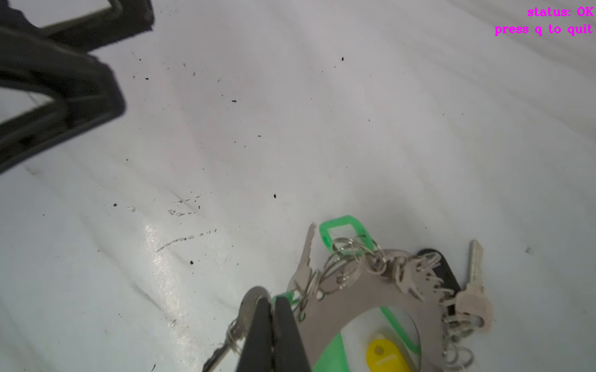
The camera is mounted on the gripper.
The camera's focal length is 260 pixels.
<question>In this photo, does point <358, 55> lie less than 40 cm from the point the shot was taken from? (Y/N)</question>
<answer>Y</answer>
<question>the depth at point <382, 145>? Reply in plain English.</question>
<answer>Looks like 21.4 cm.</answer>
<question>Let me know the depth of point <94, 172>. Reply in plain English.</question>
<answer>That's 21.0 cm.</answer>
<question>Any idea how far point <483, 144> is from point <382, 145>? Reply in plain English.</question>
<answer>Roughly 7.3 cm in a straight line.</answer>
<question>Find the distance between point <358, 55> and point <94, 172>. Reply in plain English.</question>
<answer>approx 24.7 cm</answer>
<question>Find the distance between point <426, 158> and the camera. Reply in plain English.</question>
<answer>Approximately 21.2 cm.</answer>
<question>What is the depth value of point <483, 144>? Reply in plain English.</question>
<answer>Depth: 21.4 cm.</answer>
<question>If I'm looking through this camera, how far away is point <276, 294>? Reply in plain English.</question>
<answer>It's roughly 19.8 cm from the lens.</answer>
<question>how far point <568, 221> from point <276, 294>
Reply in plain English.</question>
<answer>Roughly 20.9 cm.</answer>
